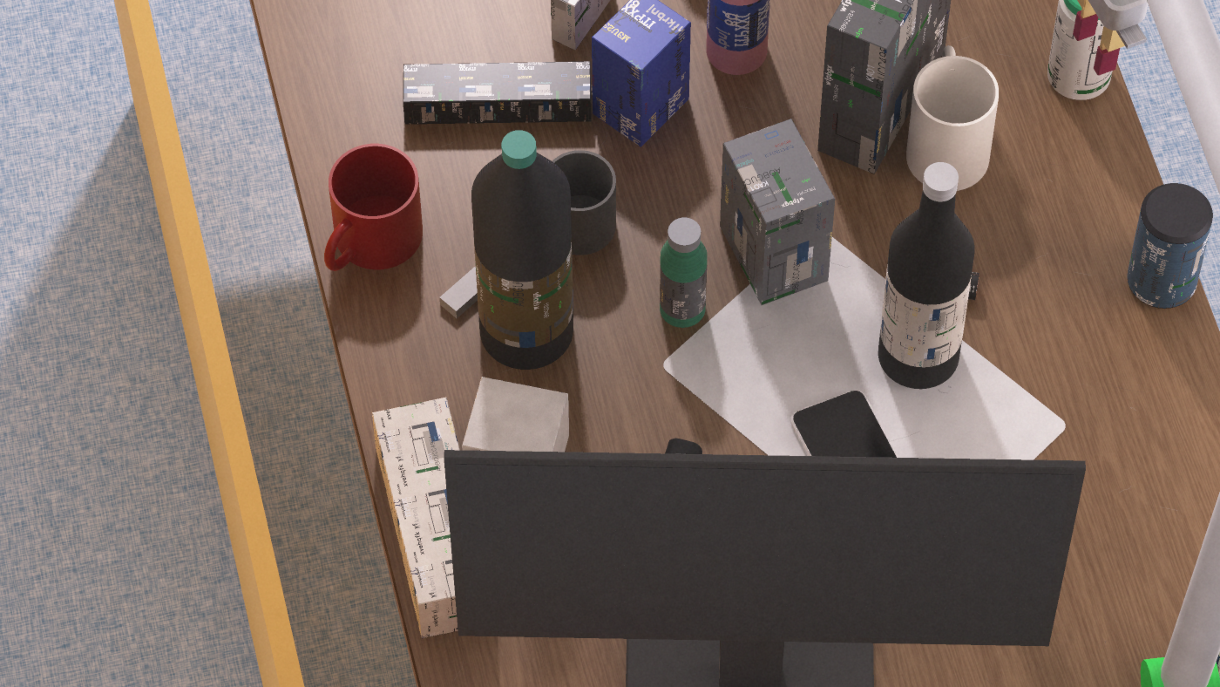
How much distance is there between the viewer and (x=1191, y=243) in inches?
140.37

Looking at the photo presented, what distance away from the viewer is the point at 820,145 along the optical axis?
12.288 feet

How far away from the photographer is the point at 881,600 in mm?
3282

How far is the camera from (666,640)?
11.406ft

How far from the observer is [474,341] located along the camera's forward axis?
364.8 cm

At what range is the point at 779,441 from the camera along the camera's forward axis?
11.780 ft

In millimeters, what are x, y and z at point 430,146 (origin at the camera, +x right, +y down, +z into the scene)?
(-173, -190, 3760)

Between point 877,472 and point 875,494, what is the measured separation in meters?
0.036

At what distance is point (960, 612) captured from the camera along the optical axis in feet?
10.821

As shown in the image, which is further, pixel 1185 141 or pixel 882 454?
pixel 1185 141

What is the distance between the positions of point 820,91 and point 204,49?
1.048 meters

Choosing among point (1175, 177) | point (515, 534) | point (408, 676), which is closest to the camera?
point (515, 534)

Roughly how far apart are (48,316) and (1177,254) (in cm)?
141.4

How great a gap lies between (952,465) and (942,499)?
0.173 ft

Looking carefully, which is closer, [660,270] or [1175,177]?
[660,270]

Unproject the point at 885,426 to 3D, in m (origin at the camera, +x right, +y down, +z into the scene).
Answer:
(0.255, 0.077, 3.598)

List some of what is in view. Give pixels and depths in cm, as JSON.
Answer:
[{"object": "bottle", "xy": [927, 287], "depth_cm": 346.5}]

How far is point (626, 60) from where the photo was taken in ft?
11.992
